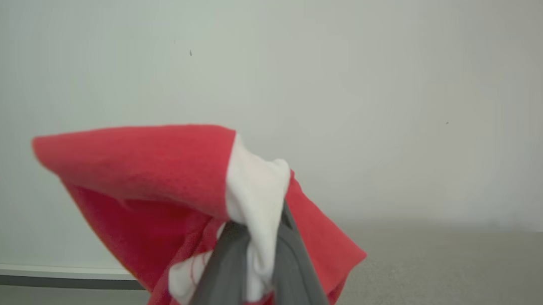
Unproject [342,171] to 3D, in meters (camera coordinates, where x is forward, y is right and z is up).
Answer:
(0.520, 0.149, -0.041)

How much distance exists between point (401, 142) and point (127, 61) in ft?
1.73

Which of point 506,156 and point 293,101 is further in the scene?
point 506,156

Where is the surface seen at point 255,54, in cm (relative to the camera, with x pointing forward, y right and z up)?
(42.7, -2.7, 16.3)

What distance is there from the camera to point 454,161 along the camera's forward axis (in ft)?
1.77

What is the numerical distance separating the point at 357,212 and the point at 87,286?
68.0 cm

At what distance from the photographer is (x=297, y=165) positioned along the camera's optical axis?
504 millimetres

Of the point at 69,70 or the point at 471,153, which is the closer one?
the point at 69,70

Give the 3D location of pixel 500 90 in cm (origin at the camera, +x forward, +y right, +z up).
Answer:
(49.3, 45.8, 12.5)

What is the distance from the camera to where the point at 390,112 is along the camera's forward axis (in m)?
0.49

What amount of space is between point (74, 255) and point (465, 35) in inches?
36.26

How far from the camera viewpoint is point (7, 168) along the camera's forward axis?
0.44 m

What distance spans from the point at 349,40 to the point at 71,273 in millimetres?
786

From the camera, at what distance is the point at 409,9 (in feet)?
1.40

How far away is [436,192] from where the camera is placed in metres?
0.56

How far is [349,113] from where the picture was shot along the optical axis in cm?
47.8

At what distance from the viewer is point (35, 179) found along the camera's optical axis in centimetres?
45.4

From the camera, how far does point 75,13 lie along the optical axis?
0.38 meters

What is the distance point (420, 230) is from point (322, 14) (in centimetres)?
53.6

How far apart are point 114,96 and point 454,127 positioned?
0.66m

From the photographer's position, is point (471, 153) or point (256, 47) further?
point (471, 153)
